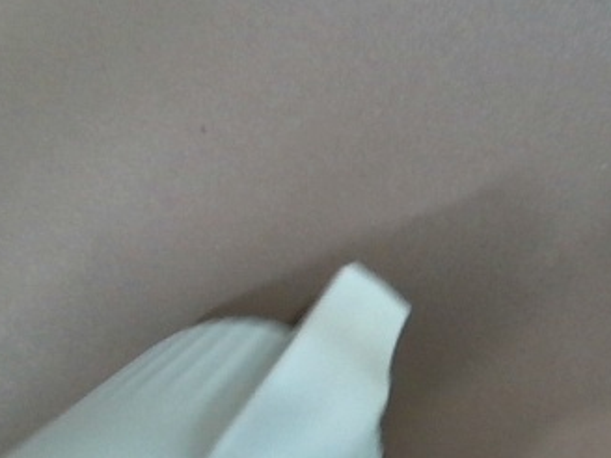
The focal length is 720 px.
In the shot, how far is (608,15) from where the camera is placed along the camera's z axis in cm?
18.3

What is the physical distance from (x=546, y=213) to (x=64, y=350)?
145 mm

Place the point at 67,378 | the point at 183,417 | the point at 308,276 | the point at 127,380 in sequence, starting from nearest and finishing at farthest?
the point at 183,417 < the point at 127,380 < the point at 308,276 < the point at 67,378

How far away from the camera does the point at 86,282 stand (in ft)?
0.70

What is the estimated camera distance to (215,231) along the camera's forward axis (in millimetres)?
205

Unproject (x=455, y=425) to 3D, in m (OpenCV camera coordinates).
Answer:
(0.044, 0.058, 0.205)

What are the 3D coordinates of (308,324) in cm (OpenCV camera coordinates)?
(0.1, 2.2, 16.6)

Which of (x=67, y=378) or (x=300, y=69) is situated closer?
(x=300, y=69)

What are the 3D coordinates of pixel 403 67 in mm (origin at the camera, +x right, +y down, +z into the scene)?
(26, -41, 189)

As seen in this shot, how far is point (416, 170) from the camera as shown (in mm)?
192

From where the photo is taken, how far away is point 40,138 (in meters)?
0.21

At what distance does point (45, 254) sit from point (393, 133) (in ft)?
0.34

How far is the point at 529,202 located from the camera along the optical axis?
0.19 m

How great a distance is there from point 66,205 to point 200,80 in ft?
0.17

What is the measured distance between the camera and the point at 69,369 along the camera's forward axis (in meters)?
0.22

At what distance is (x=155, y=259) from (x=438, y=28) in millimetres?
99

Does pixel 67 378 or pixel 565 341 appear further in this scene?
pixel 67 378

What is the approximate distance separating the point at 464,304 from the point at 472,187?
0.109ft

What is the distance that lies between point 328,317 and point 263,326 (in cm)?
3.1

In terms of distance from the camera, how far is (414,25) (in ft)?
0.61

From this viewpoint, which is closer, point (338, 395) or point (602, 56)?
point (338, 395)

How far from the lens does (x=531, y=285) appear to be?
0.19 m

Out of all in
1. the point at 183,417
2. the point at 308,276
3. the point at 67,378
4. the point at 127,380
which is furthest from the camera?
the point at 67,378
